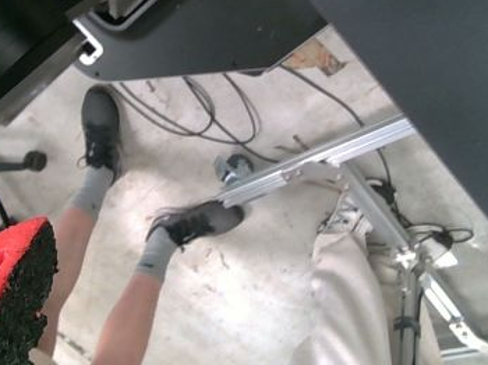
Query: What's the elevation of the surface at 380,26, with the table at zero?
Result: Its height is 0.0 cm.
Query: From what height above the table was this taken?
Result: The camera is at 18.3 cm.
